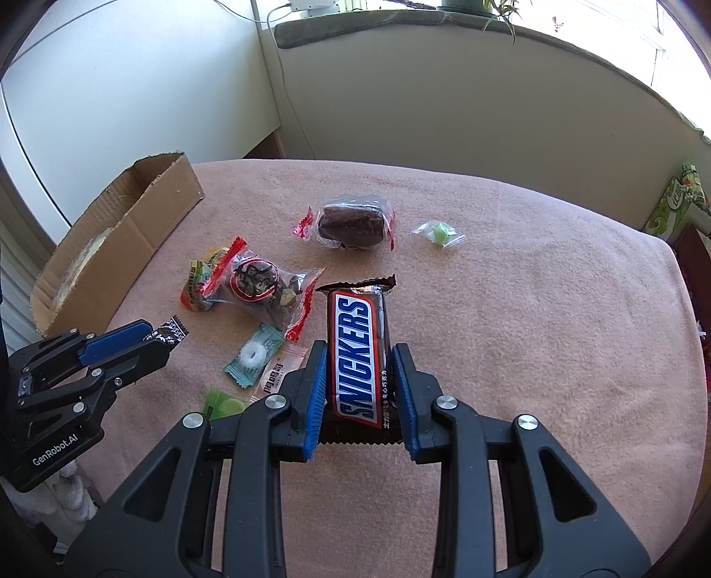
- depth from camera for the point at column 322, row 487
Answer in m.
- 0.113 metres
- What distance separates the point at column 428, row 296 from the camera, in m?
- 0.178 metres
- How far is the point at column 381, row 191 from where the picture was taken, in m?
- 0.249 metres
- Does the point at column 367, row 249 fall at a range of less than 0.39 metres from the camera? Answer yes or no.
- yes
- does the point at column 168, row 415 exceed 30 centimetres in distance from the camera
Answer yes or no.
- no
